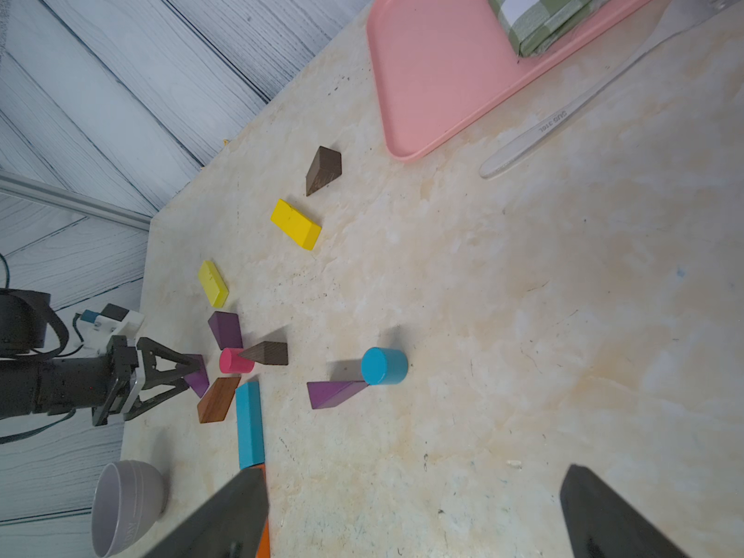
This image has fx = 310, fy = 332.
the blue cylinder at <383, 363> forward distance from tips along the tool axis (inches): 5.5
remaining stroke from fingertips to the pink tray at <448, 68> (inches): 11.4
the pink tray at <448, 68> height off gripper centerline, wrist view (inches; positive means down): -5.3
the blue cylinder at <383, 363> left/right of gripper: left
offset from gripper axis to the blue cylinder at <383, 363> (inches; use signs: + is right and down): [-1.1, 2.7]
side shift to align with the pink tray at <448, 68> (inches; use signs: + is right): 1.1
